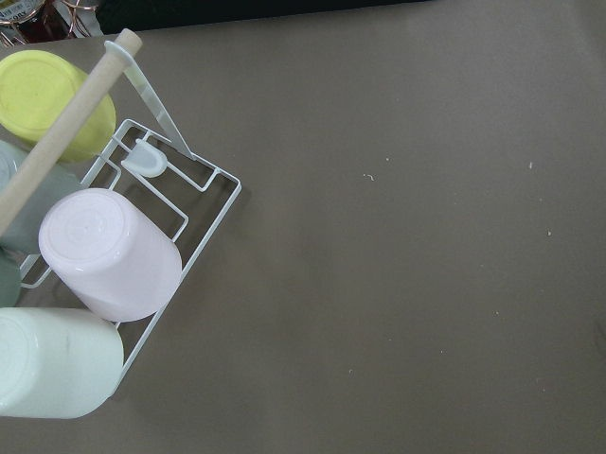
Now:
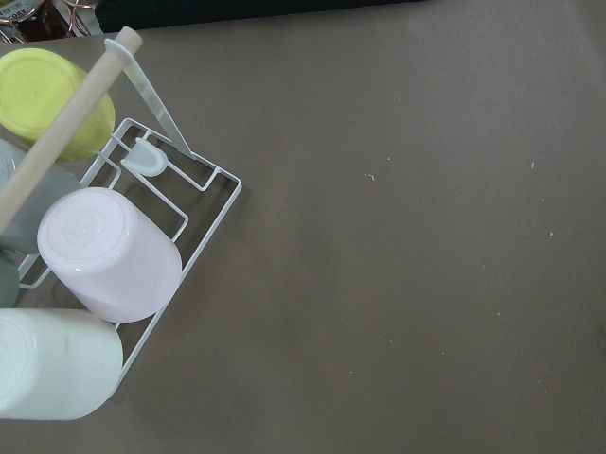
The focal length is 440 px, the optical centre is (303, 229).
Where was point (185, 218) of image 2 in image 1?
[184, 219]
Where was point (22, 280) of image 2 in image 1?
[23, 280]
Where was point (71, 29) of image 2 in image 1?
[72, 30]
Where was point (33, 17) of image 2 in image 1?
[34, 18]
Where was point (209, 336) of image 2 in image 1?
[209, 335]
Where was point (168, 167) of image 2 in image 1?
[167, 168]
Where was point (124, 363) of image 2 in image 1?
[125, 362]
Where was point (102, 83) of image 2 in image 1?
[103, 85]
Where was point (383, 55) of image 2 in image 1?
[382, 56]
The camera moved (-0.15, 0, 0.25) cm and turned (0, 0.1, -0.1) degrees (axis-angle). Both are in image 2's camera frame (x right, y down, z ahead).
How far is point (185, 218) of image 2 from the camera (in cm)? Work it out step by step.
Same point in image 1: (184, 219)
Lens distortion: small
With the camera's turn undone = (184, 219) rotated by (0, -0.1, 0.1) degrees = (183, 219)
Parallax in x = 183 − 185 = -2 px, too small to triangulate
Estimated depth ≈ 41.5 cm
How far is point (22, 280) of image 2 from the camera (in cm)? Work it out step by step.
Same point in image 1: (23, 280)
Lens distortion: small
With the camera's turn undone = (23, 280) rotated by (0, -0.1, 0.1) degrees = (22, 280)
Parallax in x = 22 − 22 = 0 px, too small to triangulate
Estimated depth ≈ 40.3 cm
